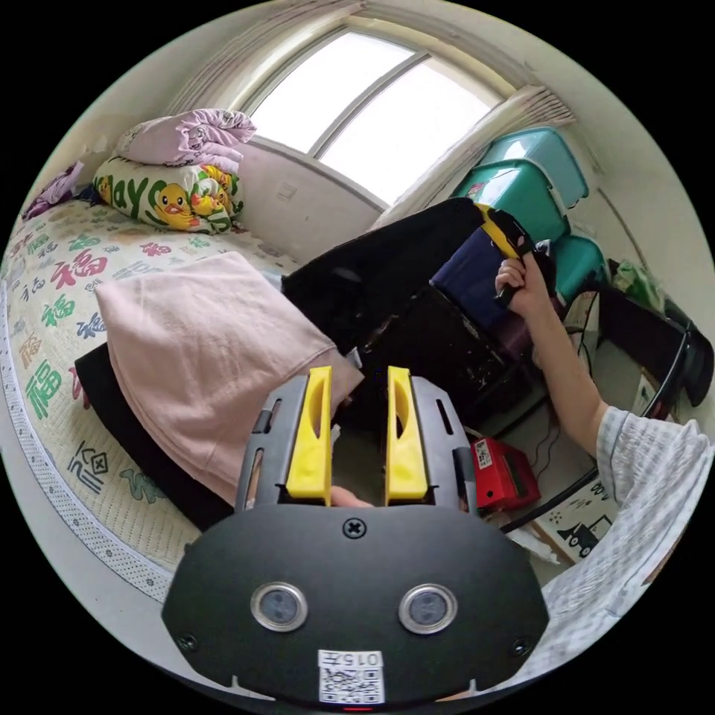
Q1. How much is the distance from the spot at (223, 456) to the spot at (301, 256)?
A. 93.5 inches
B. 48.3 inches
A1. B. 48.3 inches

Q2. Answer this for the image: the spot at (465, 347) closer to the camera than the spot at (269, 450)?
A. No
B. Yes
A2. A. No

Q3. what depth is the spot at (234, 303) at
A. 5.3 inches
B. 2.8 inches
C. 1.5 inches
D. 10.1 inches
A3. D. 10.1 inches

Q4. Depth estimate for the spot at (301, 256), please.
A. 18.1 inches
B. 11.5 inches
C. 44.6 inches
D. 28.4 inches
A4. C. 44.6 inches

